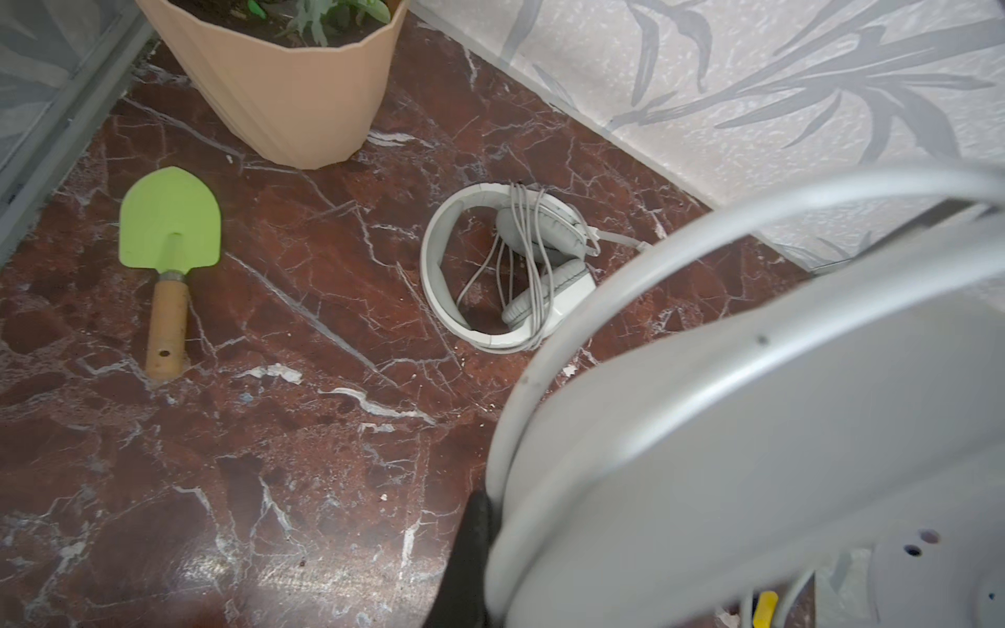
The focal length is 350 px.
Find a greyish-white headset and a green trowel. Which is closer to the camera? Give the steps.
Greyish-white headset: at (539, 225), depth ≈ 38.9 cm
Green trowel: at (169, 216), depth ≈ 33.1 cm
Comparison: 33.1 < 38.9
Closer: green trowel
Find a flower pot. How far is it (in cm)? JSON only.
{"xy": [294, 99], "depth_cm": 27.0}
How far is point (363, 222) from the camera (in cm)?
40.8
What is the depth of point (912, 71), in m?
0.436
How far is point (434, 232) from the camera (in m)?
0.395
